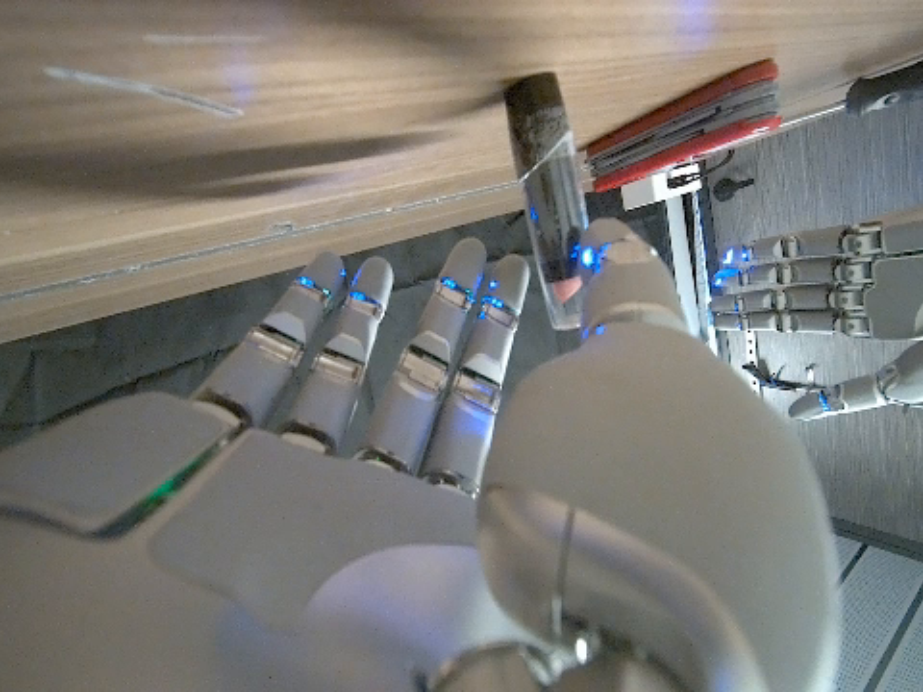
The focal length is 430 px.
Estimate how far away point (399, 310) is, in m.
0.699
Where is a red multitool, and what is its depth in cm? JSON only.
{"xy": [691, 118], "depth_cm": 22.4}
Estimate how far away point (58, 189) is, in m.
0.115
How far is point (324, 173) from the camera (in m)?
0.173
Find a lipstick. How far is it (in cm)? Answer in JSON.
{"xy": [547, 173], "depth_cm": 14.1}
